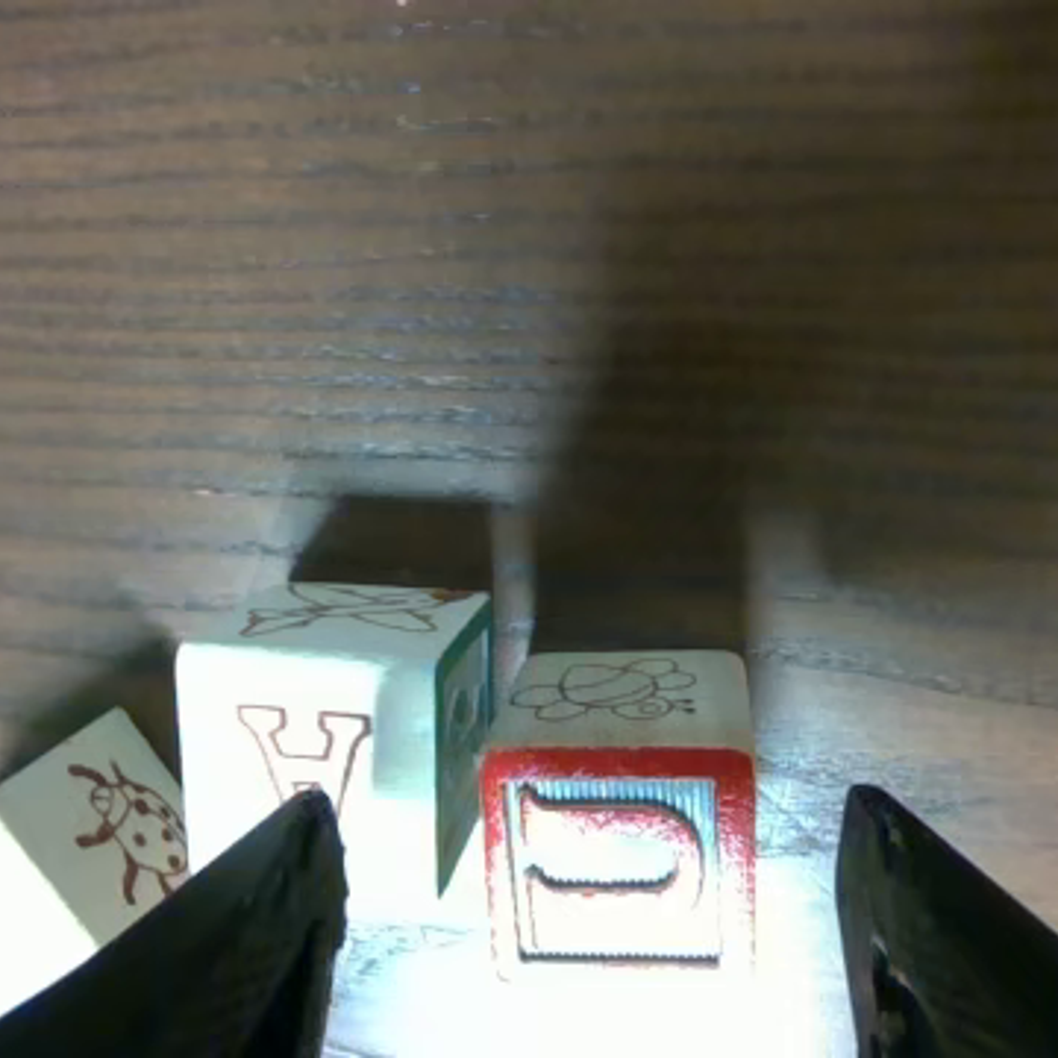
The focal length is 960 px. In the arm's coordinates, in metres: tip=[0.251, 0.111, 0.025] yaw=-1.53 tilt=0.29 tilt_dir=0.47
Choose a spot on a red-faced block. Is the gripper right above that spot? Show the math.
Red-faced block: pixel (615, 856)
Spot straight below the gripper: (583, 837)
Gap right in the picture: about 0.003 m
Gap up in the picture: about -0.002 m
Picture right, in the arm's axes = (cos(yaw), sin(yaw)) = (cos(-1.53), sin(-1.53)) = (0.041, -0.999)
Picture up, in the arm's axes = (-sin(yaw), cos(yaw)) = (0.999, 0.041)
Move = gap right * picture right + gap up * picture up = 0.003 * (0.041, -0.999) + (-0.002) * (0.999, 0.041) = (-0.002, -0.003) m
New position = tip + move = (0.251, 0.111) + (-0.002, -0.003) = (0.249, 0.108) m
Length of the move = sqrt((-0.002)^2 + (-0.003)^2) = 0.004 m
Lined up (within 0.02 m)? 0.004 < 0.02, so yes
